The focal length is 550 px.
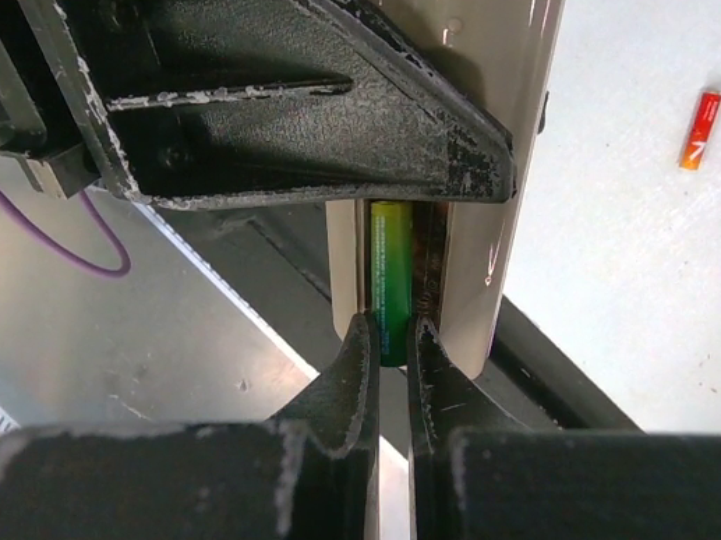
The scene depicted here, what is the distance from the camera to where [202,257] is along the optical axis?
45.7cm

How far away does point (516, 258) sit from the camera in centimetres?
36.7

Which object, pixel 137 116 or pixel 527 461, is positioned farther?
pixel 137 116

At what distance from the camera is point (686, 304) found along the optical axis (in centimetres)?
33.5

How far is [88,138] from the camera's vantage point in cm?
11.7

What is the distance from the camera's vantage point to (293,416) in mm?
82

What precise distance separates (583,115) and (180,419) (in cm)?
44.0

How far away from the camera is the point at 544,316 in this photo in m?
0.373

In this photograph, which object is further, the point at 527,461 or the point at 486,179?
the point at 486,179

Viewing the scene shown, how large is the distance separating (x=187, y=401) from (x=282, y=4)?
1.568 feet

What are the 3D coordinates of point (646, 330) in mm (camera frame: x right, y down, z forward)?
(190, 40, 349)

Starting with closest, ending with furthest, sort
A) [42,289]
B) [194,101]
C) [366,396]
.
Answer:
[366,396] → [194,101] → [42,289]

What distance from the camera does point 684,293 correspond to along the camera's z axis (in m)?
0.333

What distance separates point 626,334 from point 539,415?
0.293ft

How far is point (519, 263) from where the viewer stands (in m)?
0.367

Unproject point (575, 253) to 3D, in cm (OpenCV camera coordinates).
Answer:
(14.2, -1.1, 35.0)

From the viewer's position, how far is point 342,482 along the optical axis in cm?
4.7

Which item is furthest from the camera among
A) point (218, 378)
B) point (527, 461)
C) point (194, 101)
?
point (218, 378)

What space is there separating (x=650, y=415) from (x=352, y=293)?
1.029 feet

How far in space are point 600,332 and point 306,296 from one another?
21.9 centimetres

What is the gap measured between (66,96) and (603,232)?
0.312 meters

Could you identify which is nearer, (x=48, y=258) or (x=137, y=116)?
(x=137, y=116)

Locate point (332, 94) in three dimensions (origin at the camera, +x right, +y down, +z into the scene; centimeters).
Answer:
(-0.5, -3.4, 10.4)
